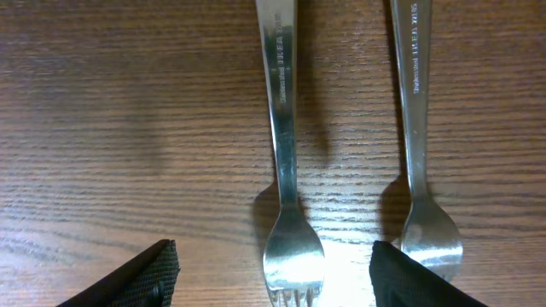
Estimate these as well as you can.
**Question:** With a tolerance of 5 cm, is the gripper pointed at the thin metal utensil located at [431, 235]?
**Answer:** No.

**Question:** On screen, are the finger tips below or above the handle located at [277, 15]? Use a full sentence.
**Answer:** The finger tips appear below the handle located at [277, 15] in the image.

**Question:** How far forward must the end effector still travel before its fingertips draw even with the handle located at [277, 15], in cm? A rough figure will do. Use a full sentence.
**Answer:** Depth-wise, along the approach, the handle located at [277, 15] lies in front of the fingers by 4 cm.

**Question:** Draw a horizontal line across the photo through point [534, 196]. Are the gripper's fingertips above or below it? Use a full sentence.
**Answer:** In the photo, the gripper's fingertips are below point [534, 196].

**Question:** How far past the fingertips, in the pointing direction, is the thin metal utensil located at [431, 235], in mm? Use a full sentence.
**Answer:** Along the gripper's pointing direction, the thin metal utensil located at [431, 235] lies ahead of the fingertips by 24 mm.

